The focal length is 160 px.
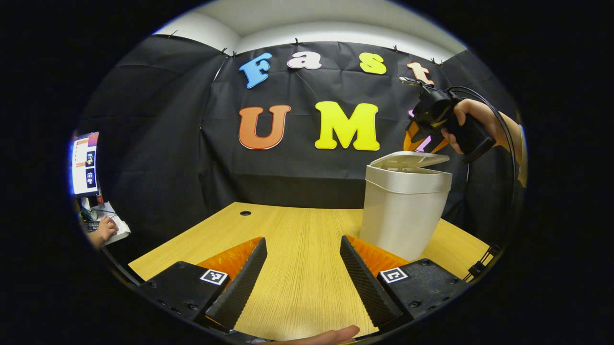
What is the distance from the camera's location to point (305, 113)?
0.740 meters

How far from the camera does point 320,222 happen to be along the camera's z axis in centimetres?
57.8

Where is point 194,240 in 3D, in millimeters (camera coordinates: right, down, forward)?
(-356, 241, 342)

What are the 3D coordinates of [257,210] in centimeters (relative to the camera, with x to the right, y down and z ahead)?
(-22.8, 19.8, 66.4)

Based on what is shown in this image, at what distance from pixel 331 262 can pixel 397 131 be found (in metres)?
0.791

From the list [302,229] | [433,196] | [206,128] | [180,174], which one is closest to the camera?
[433,196]

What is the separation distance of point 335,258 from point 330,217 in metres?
0.286

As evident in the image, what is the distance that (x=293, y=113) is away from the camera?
2.438ft

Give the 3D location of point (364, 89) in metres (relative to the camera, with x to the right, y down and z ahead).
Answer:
(0.330, -0.544, 0.722)

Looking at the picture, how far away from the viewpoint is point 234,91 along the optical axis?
2.424ft

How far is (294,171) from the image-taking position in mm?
735

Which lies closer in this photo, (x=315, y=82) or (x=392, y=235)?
(x=392, y=235)

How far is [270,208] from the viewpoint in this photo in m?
0.708

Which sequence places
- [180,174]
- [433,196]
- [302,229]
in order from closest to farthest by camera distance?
[433,196] → [302,229] → [180,174]

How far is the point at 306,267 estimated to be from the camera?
31.3 cm

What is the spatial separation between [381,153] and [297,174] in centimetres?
44.8

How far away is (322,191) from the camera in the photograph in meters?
0.727

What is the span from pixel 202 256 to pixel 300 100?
2.869 ft

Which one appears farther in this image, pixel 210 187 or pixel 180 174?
pixel 210 187

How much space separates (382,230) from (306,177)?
1.601 ft

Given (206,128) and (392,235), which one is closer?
(392,235)

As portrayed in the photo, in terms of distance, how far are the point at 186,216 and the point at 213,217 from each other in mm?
281

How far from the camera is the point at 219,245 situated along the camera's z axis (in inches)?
13.94
